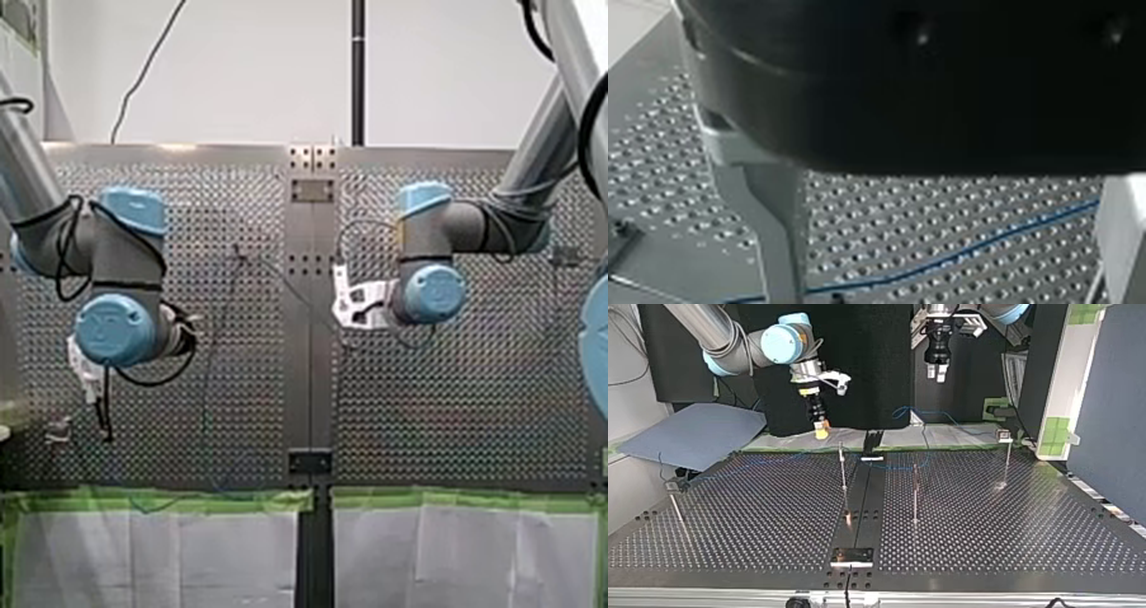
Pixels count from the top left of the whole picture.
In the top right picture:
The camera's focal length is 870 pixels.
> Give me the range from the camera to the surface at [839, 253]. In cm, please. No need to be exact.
65 cm
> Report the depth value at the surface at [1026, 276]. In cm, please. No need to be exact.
65 cm
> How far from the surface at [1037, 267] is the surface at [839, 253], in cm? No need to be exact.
15 cm
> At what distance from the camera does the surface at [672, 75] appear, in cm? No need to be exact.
80 cm
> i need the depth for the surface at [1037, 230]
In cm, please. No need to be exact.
68 cm
